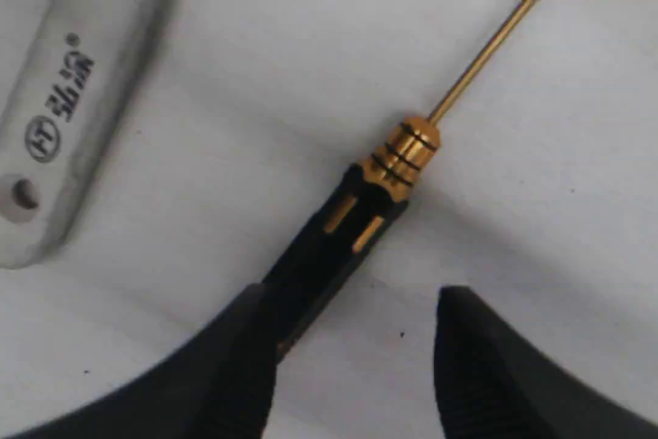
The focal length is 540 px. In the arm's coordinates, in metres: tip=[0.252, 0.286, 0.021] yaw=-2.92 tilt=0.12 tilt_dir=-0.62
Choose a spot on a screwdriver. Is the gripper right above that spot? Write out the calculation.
Screwdriver: pixel (352, 225)
Where the gripper would land: (365, 263)
Gap right in the picture ≈ -0.004 m
Gap up in the picture ≈ 0.016 m
Picture right, in the arm's axes = (cos(yaw), sin(yaw)) = (cos(-2.92), sin(-2.92)) = (-0.976, -0.220)
Picture up, in the arm's axes = (-sin(yaw), cos(yaw)) = (0.220, -0.976)
Move = gap right × picture right + gap up × picture up = -0.004 × (-0.976, -0.220) + 0.016 × (0.220, -0.976) = (0.007, -0.015) m
Target = tip + move = (0.252, 0.286) + (0.007, -0.015) = (0.259, 0.271) m
Distance to move = √(0.007² + (-0.015)²) = 0.017 m
Lined up (within 0.02 m)? 0.017 < 0.02, so yes
